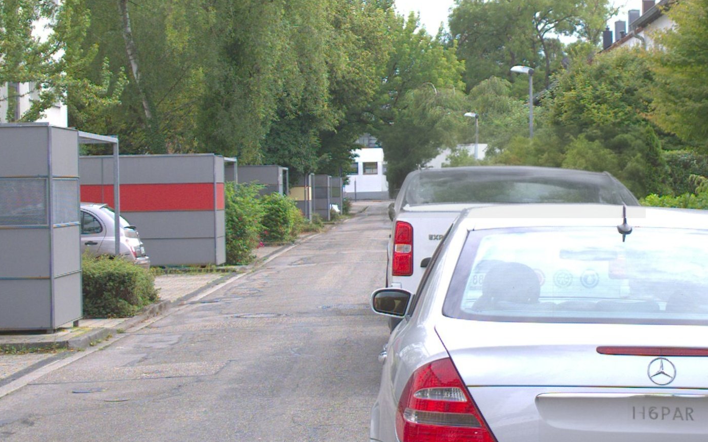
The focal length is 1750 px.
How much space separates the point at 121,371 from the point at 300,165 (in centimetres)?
4130

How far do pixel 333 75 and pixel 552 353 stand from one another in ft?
156

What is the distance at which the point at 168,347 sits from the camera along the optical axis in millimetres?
18162

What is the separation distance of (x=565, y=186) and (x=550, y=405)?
7.94 m

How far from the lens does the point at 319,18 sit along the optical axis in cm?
5195

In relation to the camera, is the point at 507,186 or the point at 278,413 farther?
the point at 507,186

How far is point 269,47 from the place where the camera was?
4880 cm

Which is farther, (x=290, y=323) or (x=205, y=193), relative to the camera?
(x=205, y=193)

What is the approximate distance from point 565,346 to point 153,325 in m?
16.3

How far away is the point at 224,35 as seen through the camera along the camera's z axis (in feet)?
162

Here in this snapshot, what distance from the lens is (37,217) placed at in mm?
19032

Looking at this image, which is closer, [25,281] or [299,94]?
[25,281]

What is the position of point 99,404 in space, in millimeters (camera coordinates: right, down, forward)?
(-1914, 1369, 13209)

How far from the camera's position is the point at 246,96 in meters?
50.7

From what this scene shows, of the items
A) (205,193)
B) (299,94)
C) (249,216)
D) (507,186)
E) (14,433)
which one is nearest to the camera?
(14,433)

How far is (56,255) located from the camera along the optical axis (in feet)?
62.3

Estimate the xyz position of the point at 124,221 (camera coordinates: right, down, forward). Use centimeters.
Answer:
(-375, 0, 2870)

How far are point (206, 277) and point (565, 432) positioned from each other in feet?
90.5

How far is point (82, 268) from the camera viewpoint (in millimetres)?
19807

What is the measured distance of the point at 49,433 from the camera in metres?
11.6

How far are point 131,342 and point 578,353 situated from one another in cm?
1405

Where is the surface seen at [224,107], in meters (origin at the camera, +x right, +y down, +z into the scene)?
(-3.77, -3.29, 51.11)

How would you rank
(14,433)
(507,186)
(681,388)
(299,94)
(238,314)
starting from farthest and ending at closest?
(299,94), (238,314), (507,186), (14,433), (681,388)
